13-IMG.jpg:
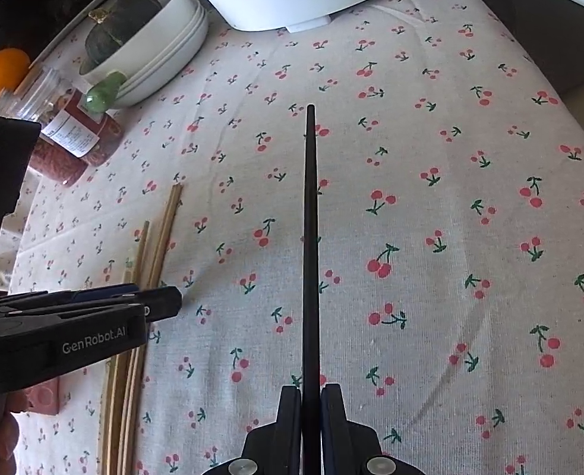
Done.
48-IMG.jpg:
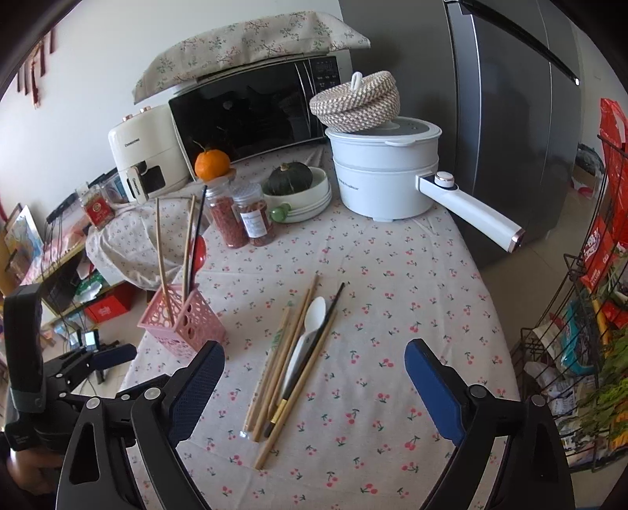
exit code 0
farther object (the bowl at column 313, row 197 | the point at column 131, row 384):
bowl at column 313, row 197
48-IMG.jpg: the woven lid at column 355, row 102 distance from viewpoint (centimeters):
31
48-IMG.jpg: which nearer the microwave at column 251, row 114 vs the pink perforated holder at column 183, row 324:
pink perforated holder
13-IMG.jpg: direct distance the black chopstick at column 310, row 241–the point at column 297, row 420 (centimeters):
7
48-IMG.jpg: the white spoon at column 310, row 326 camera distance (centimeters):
33
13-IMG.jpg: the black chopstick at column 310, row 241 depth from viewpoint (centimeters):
15
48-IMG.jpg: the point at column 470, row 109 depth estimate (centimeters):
34
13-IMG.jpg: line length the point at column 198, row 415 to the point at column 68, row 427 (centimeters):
15
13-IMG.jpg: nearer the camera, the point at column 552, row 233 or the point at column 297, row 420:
point at column 297, row 420
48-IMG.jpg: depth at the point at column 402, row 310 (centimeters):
32
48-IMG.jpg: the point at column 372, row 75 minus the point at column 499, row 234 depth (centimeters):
7
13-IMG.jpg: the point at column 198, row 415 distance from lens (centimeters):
18
